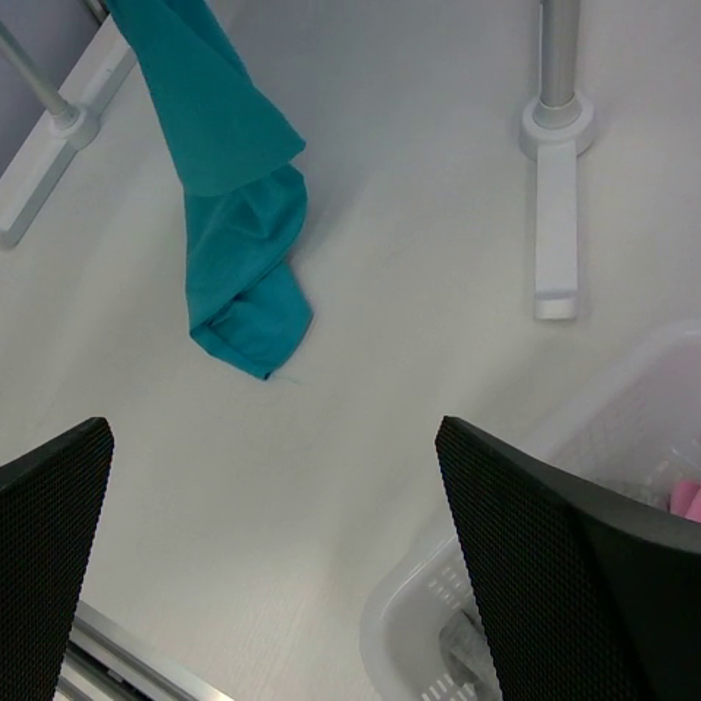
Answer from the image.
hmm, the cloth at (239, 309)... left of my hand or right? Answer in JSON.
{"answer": "left"}
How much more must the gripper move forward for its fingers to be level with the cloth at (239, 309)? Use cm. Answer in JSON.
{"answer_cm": 27.5}
